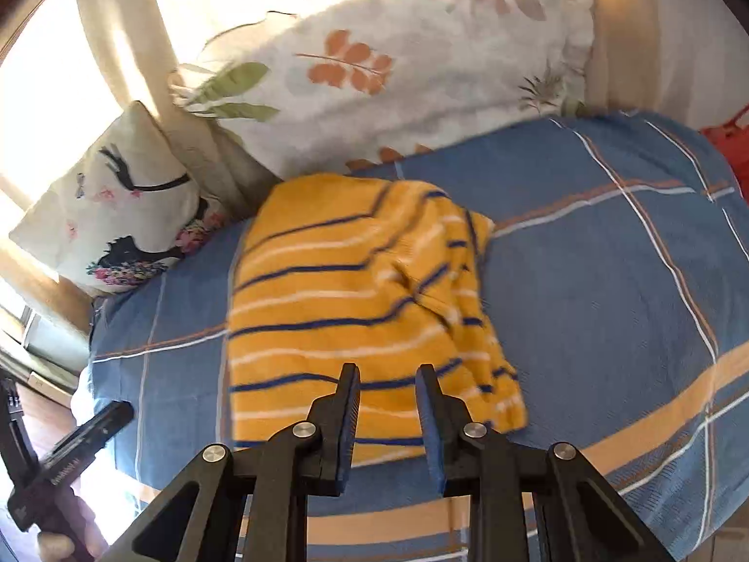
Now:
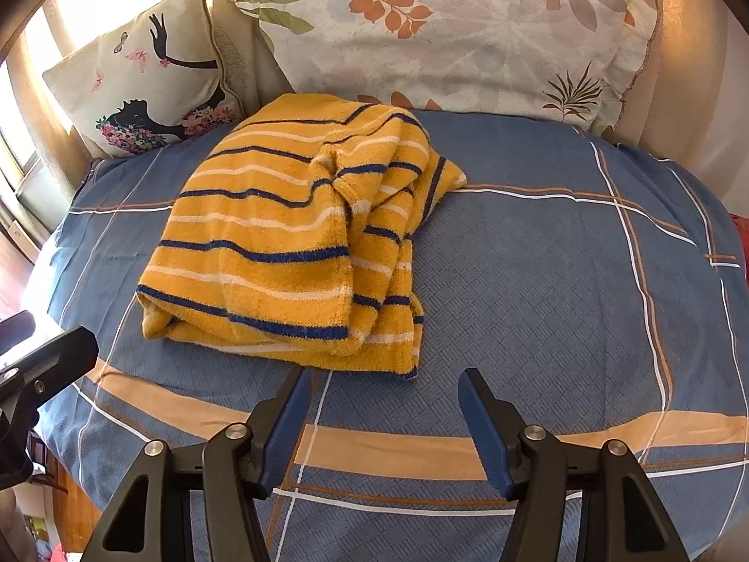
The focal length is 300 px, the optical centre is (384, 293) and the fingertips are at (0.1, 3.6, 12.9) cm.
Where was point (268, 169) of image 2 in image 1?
[325, 291]
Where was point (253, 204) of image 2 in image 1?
[333, 335]
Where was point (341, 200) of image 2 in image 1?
[435, 316]
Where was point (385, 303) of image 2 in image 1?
[493, 382]
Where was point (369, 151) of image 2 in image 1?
[430, 252]
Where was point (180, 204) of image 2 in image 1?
[238, 343]
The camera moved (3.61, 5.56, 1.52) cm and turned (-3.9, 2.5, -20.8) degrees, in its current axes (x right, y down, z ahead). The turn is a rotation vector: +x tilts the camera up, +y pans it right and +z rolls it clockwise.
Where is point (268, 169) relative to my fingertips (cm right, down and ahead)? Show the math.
Match in image 1: (325, 291)
Lens distortion: too large to triangulate
Depth by eye ≈ 18.5 cm
Right of the camera ≈ -8.1 cm
Down from the camera ≈ -8.6 cm
From the fingertips = (right, down, depth) - fingertips = (-8.1, -8.6, 18.5) - (0.1, 3.6, 12.9) = (-8.2, -12.2, 5.6) cm
Between the fingers? no
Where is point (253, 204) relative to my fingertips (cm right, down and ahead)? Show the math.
Match in image 1: (333, 335)
Lens distortion: too large to triangulate
Depth by eye ≈ 17.2 cm
Right of the camera ≈ -8.4 cm
Down from the camera ≈ -5.7 cm
From the fingertips = (right, down, depth) - fingertips = (-8.4, -5.7, 17.2) - (0.1, 3.6, 12.9) = (-8.5, -9.3, 4.3) cm
Between the fingers? no
